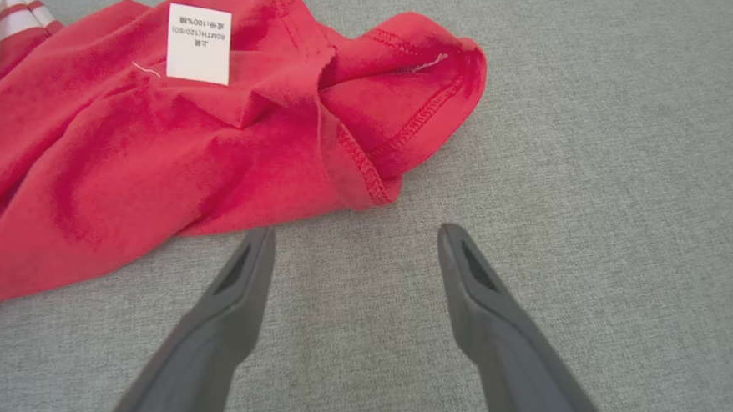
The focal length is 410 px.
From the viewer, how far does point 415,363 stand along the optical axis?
164 mm

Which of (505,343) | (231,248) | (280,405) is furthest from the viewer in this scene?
(231,248)

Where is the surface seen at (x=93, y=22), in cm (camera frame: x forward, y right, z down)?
(20.5, -13.5, -9.1)

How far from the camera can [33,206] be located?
0.528 feet

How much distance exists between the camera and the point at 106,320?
0.571ft

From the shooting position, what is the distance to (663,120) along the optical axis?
8.48 inches

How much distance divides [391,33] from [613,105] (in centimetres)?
13.0

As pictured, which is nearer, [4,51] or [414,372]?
[414,372]

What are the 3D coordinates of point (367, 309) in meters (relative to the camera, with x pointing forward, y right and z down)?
(0.173, 0.001, 0.044)

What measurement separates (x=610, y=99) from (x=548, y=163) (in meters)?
0.059

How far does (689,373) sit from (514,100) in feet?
0.489

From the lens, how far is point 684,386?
0.158 meters

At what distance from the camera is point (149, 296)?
17.8cm

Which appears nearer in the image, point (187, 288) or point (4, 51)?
point (187, 288)

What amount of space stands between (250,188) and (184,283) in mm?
52

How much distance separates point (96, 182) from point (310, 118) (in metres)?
0.093

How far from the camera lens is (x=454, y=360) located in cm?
16.4

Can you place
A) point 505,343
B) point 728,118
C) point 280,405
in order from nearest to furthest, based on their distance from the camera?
point 505,343 < point 280,405 < point 728,118

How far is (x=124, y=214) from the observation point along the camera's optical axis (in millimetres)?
172

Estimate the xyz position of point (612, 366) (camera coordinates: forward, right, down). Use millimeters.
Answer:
(162, 101, 66)

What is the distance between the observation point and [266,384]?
162mm

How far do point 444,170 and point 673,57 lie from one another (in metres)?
0.163
